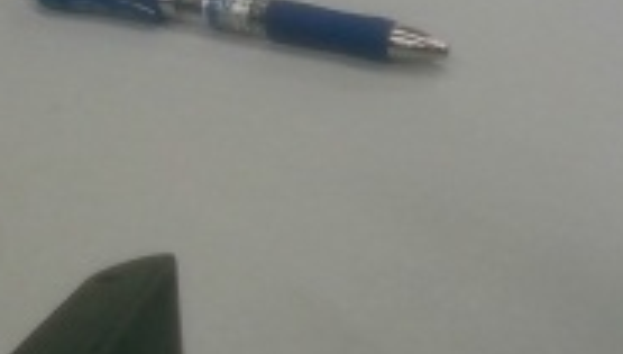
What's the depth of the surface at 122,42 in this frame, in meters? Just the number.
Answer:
0.232
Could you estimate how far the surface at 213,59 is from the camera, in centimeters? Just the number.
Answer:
22.4
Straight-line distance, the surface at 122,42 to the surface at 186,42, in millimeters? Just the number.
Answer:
20
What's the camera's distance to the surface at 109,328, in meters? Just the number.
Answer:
0.077
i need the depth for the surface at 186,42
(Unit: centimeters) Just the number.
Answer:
23.0
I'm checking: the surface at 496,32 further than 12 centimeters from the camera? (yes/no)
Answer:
yes
